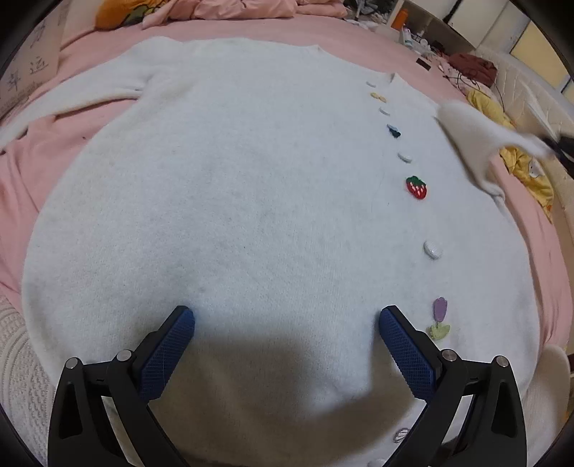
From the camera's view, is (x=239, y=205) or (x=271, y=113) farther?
(x=271, y=113)

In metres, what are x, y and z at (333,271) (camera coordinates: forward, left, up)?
(0.111, -0.024, -0.014)

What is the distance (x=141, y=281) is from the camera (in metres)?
0.09

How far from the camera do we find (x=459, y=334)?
10.9 cm

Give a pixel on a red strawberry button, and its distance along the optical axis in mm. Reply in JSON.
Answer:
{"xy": [416, 188], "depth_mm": 147}

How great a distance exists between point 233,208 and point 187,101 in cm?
11.4

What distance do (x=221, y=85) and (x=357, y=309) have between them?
8.16 inches

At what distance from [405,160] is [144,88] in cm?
26.3

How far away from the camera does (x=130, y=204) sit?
0.10 m

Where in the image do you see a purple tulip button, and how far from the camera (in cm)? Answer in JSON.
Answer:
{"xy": [440, 309], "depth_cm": 10.9}

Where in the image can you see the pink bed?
[530,230]

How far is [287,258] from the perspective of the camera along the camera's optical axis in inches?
4.32

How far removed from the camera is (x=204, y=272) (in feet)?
0.32

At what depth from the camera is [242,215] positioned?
0.11 meters

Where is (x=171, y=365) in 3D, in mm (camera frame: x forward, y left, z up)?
(72, 47, -50)

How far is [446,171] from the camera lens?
189mm

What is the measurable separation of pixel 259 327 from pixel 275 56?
0.990ft

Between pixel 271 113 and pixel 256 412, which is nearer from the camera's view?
pixel 256 412

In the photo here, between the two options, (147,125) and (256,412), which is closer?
(256,412)

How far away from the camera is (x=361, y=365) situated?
9.5 cm
